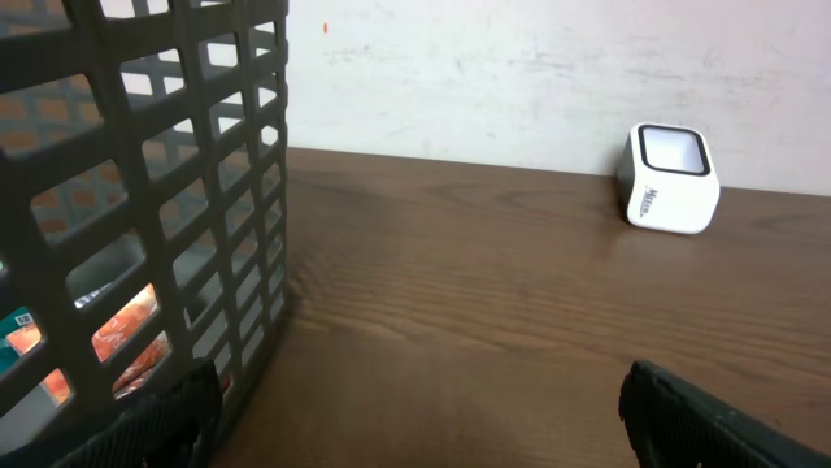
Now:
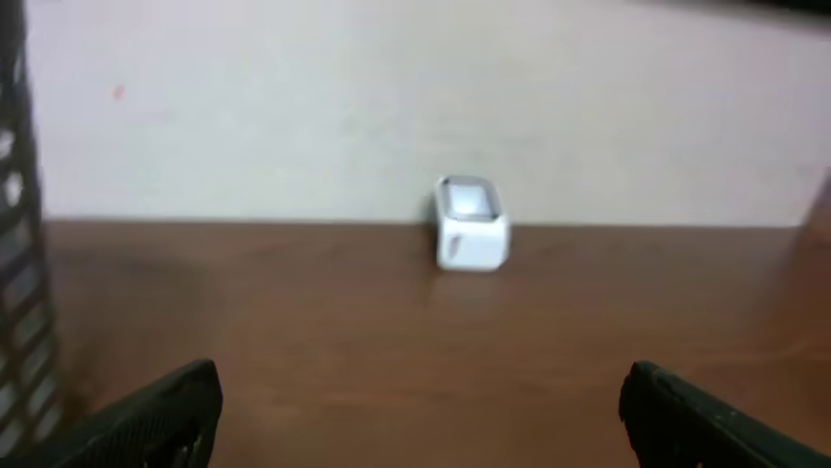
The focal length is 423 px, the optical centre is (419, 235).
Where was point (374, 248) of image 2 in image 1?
[550, 197]
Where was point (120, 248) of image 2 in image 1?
[318, 175]
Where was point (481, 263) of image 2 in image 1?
[678, 223]
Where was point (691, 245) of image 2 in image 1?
out of view
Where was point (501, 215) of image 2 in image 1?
[712, 170]
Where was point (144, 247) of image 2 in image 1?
[337, 176]
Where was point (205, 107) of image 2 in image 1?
[397, 44]
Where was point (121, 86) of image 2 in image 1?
[328, 25]
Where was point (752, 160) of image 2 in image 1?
out of view
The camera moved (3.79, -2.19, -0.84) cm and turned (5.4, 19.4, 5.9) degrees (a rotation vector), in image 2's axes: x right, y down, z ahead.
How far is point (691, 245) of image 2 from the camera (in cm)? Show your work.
In image 1: out of view, so can't triangulate
Depth by eye ~ 74.0 cm
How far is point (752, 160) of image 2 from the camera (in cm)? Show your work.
In image 1: out of view, so can't triangulate
Depth by eye ~ 78.3 cm
